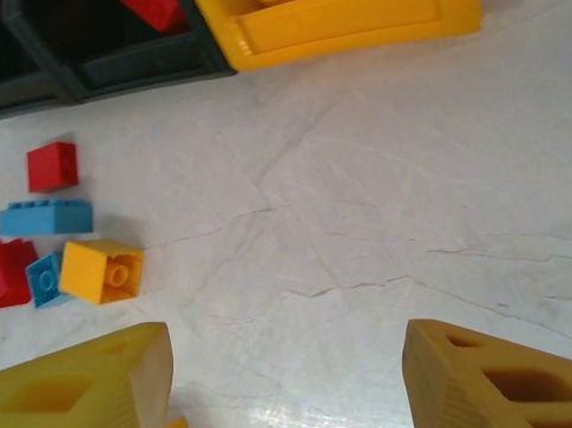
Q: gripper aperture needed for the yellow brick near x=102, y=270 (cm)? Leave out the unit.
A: 4.8
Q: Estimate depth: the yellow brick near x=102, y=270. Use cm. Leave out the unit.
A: 27.9
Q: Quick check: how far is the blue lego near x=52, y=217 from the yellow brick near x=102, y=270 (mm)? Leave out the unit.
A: 58
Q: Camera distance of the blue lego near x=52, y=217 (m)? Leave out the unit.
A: 0.305
